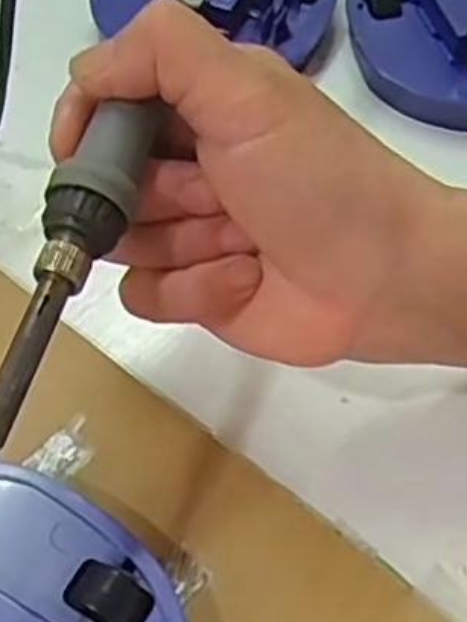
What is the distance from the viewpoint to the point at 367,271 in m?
0.224

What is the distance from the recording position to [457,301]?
22.9 centimetres

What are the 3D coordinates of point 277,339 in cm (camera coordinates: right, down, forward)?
(1.2, 0.8, 24.0)

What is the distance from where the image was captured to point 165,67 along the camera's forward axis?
210mm

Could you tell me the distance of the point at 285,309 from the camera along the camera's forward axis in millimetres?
235

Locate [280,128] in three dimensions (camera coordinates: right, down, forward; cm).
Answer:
(1.1, -4.4, 20.9)

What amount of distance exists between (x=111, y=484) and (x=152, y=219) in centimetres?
8.6

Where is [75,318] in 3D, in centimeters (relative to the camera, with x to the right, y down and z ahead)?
(-5.8, 0.3, 31.5)

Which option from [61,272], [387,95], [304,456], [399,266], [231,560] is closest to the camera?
[61,272]

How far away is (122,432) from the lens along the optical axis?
27.5 cm

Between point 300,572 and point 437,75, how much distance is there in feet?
0.719

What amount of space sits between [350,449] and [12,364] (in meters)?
0.130

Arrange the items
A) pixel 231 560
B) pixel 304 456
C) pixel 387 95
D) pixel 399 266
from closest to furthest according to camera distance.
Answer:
pixel 399 266, pixel 231 560, pixel 304 456, pixel 387 95

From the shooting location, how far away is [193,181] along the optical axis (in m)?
0.227

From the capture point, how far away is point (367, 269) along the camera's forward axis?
0.733 feet

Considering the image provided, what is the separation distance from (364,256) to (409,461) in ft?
0.291

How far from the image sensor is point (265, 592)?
0.248 meters

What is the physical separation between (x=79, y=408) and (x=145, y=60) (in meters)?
0.120

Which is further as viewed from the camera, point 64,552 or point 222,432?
point 222,432

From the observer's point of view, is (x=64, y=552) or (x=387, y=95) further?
(x=387, y=95)

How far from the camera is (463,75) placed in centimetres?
36.3

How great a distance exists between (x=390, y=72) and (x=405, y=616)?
22.3cm

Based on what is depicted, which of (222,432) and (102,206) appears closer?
(102,206)
